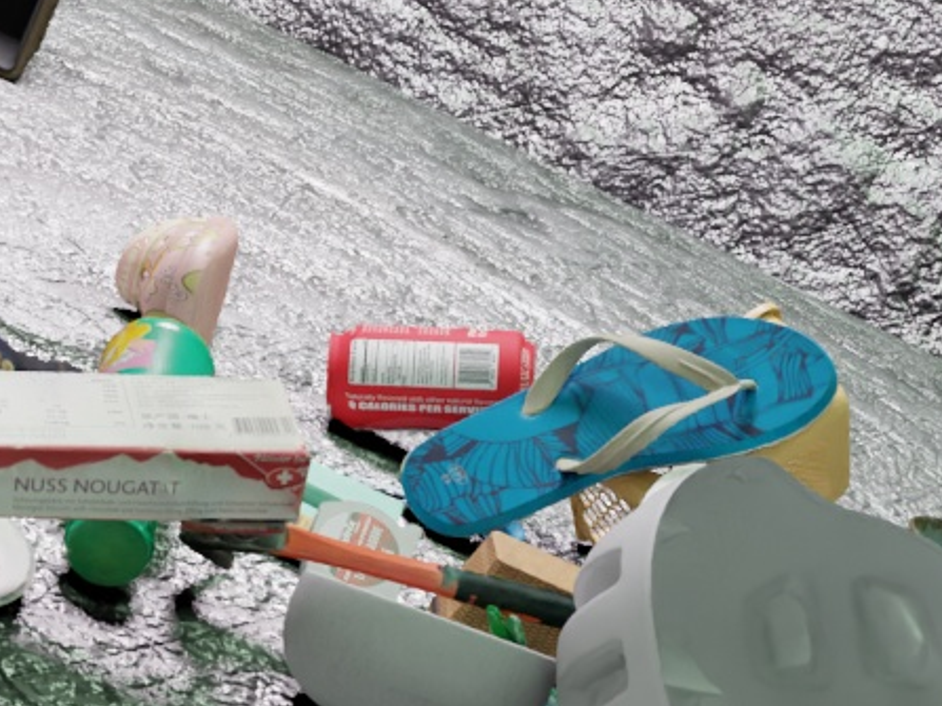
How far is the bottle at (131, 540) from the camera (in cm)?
104.4
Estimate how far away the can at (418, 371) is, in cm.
135.9
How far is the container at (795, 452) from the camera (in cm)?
134.4
